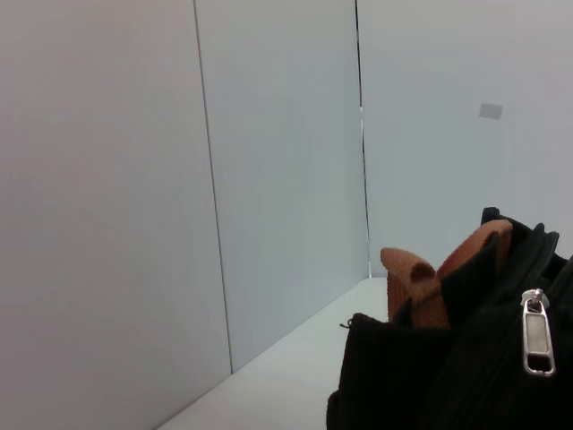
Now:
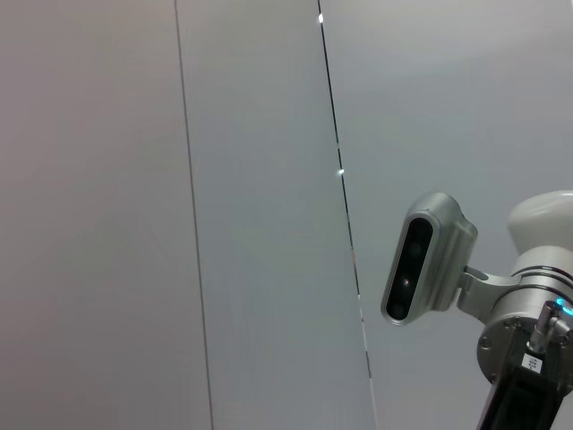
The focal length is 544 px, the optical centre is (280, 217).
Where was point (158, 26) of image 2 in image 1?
out of view
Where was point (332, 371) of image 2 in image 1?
[330, 170]
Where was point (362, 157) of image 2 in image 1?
out of view
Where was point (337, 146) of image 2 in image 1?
out of view
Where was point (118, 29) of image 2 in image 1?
out of view
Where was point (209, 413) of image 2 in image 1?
[212, 201]
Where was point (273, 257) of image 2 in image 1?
[277, 44]
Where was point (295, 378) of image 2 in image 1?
[294, 174]
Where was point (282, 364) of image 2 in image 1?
[283, 159]
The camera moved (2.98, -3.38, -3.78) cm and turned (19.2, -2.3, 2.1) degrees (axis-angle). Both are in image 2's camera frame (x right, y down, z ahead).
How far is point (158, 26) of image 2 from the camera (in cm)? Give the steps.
Match in image 1: out of view, so can't triangulate
Estimated depth ≈ 60.3 cm
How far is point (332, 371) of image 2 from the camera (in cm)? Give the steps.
Match in image 1: (330, 170)
Lens distortion: small
Without the rotation = (330, 170) rotated by (-19.2, 2.3, -2.1) degrees = (356, 353)
Shift in x = 356 - 332 = 24 px
Pixels from centre = 356 - 280 = 76 px
Depth = (focal length × move right - pixels from centre × move ahead) / shift = (544 × 2.98 - 76 × (-3.78)) / 24 = (1621.12 - (-287.28)) / 24 = 1908.4 / 24 = 79.5 cm
